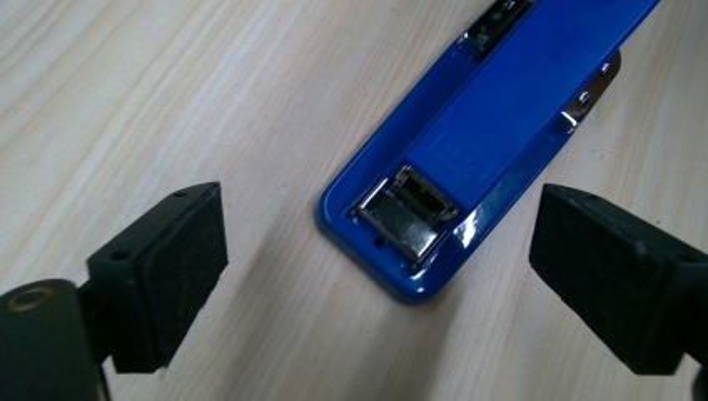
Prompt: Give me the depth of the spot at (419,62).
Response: Depth: 14.6 cm.

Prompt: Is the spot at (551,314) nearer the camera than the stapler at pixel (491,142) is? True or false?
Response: false

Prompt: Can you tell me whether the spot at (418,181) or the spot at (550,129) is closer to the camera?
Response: The spot at (418,181) is the nearer one.

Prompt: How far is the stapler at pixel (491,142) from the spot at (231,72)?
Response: Best guess: 9.6 cm.

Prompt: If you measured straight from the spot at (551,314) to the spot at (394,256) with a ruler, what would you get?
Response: roughly 6.0 cm

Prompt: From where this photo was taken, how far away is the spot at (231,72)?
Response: Maybe 13.5 cm.

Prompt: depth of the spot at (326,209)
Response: The depth is 11.8 cm.

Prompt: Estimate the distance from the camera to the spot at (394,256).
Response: Somewhere near 11.6 cm.

